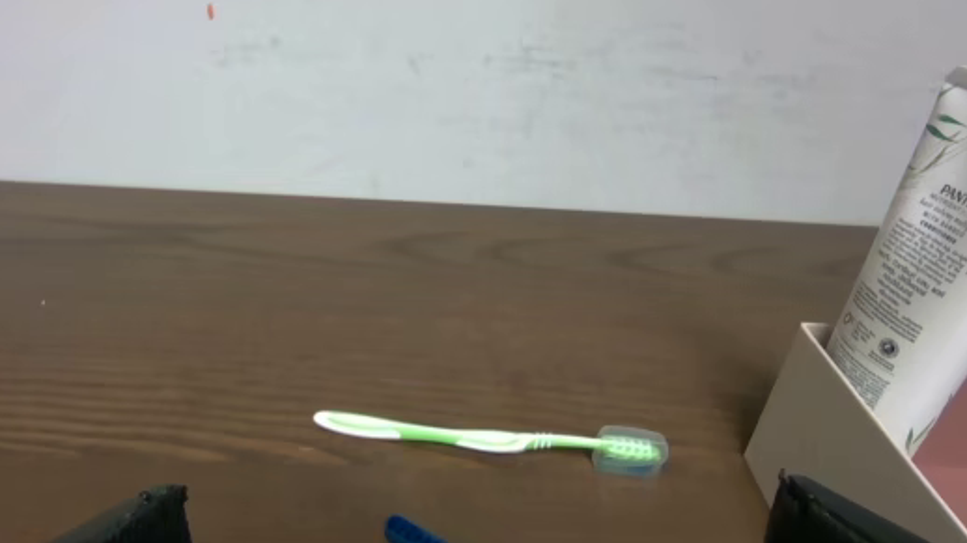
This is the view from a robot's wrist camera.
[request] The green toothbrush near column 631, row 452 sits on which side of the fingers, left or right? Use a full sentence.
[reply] In the photo, the green toothbrush near column 631, row 452 is found to the right of the gripper.
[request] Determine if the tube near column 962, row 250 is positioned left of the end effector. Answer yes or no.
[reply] no
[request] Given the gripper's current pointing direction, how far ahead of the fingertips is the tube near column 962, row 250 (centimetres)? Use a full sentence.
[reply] The approach-axis offset between the TCP and the tube near column 962, row 250 is 12.9 cm.
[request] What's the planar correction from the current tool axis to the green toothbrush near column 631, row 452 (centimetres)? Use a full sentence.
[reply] In the gripper frame, pointing the fingers straight at the green toothbrush near column 631, row 452 calls for a shift of 8.6 cm to the right and 13.8 cm down.
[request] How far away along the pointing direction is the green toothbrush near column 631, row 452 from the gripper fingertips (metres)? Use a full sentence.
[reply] The forward distance from the fingertips along the gripper's axis to the green toothbrush near column 631, row 452 is 0.177 m.
